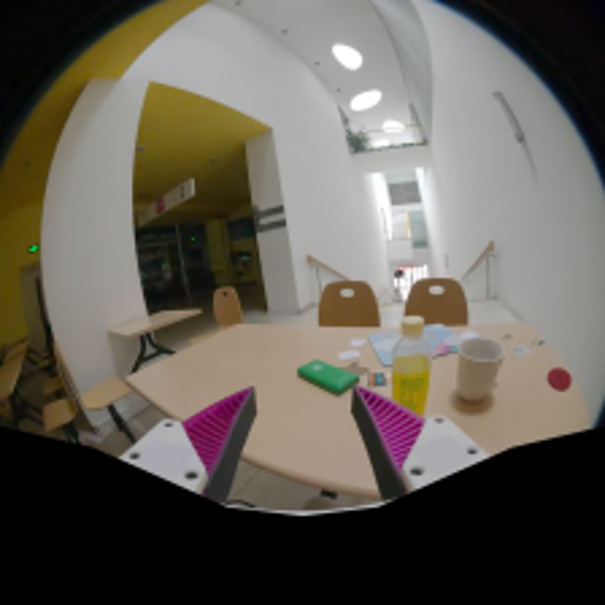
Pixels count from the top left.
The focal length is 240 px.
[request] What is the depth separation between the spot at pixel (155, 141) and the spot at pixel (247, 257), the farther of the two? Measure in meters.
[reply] Subtracting the depth of the spot at pixel (155, 141) from that of the spot at pixel (247, 257) gives 6.02 m.
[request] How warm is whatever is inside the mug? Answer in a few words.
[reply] Can't tell from the photo.
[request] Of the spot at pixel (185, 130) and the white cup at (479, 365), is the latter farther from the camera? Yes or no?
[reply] no
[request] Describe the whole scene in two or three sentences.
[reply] An open gripper with magenta ridged pads faces a light wooden table that has several objects on it, including a bottle and a mug. Wooden chairs stand around the table. Behind it is a bright interior with tall white walls, a yellow ceiling area on the left and round ceiling lights.
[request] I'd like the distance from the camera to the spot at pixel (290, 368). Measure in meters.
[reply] The camera sees the spot at pixel (290, 368) at a depth of 0.58 m.
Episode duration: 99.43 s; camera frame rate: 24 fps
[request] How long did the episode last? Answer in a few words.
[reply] 99.43 s
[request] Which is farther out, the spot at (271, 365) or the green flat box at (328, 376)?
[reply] In this photo, of the spot at (271, 365) and the green flat box at (328, 376), the more distant one is the spot at (271, 365).
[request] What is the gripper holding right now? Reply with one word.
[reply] Nothing
